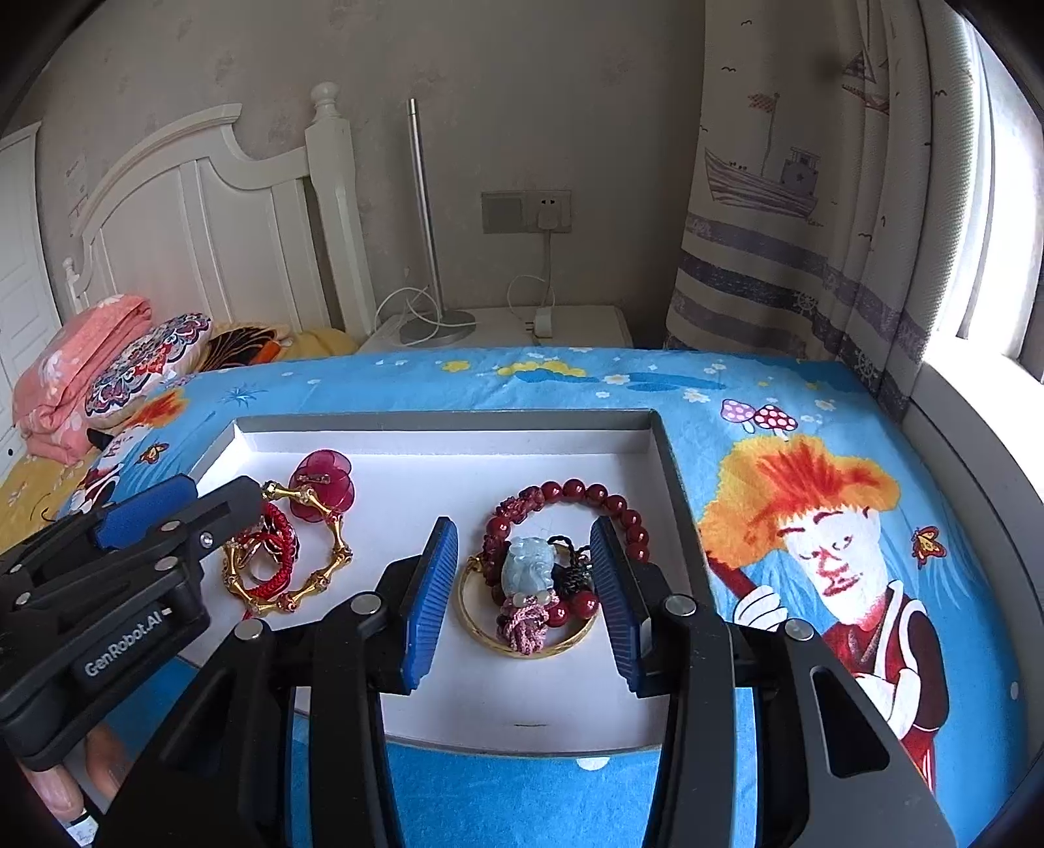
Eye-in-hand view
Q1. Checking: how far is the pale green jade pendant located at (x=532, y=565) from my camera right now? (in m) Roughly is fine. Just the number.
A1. 0.15

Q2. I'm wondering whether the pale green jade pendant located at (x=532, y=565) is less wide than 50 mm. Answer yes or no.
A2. Yes

